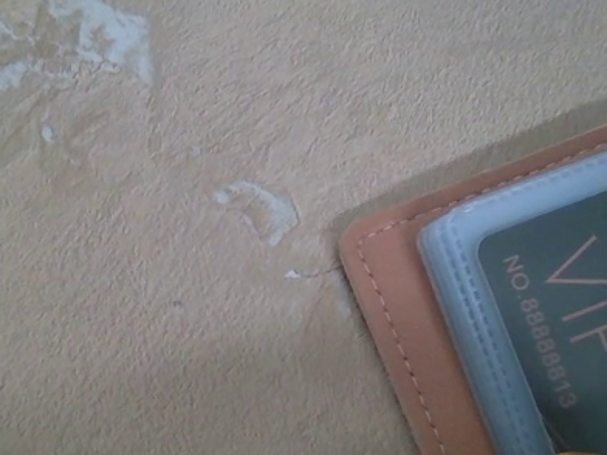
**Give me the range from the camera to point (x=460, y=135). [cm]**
11.8cm

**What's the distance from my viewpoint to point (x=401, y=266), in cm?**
11.0cm

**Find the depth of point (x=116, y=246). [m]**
0.103m

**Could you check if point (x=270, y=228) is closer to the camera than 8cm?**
no

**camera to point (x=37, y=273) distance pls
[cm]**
10.0cm

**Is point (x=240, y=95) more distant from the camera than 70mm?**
yes

